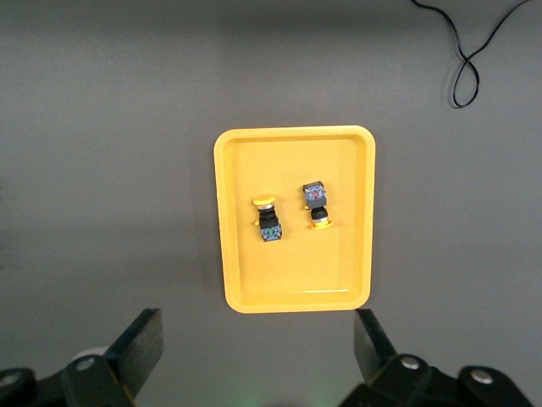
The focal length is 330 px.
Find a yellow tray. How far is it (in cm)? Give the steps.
Location: (311, 270)
Endpoints: (293, 128), (299, 310)
Apparent size = sqrt((299 - 293)**2 + (310 - 128)**2) = 182 px
Actual size ~ 33.2 cm
Distance from the camera = focal length * actual size / apparent size = 330 * 33.2 / 182 = 60.2 cm
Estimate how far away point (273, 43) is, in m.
0.528
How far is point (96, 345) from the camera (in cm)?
66.3
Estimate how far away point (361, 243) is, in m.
0.587
